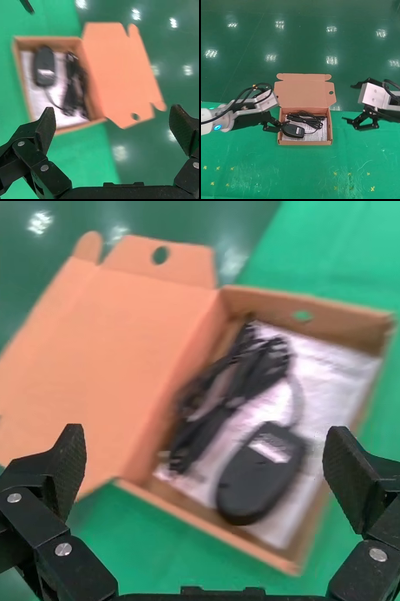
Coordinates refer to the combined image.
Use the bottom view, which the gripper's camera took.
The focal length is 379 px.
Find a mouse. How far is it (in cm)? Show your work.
Position in the image: (258, 477)
Edge pixels: (224, 518), (292, 433)
Span in pixels = √((292 − 224)² + (518 − 433)²) = 109 px
Real span ≈ 10.1 cm
Depth = focal length × real span ÷ span in pixels = 379 × 10.1 ÷ 109 = 35.1 cm
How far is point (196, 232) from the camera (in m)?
0.50
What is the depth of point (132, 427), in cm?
38.2
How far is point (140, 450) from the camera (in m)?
0.38
